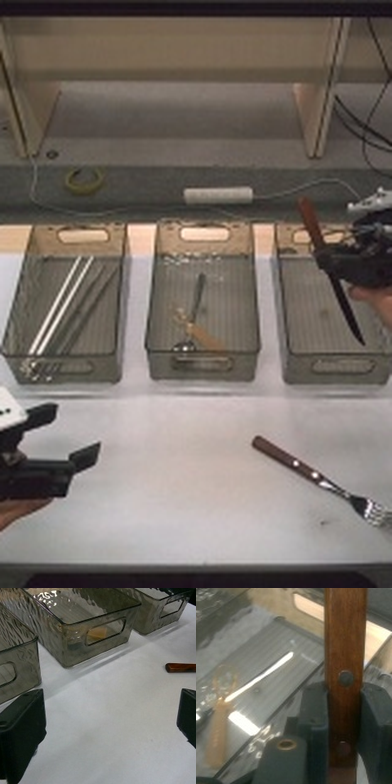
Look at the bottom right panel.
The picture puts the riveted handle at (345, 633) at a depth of 0.08 m.
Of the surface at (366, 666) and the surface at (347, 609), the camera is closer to the surface at (347, 609).
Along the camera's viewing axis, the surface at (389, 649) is 0.30 m out.
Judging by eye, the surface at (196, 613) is 0.35 m from the camera.
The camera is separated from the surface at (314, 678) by 0.26 m.
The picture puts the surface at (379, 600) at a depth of 1.53 m.
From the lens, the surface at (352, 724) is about 0.09 m away.
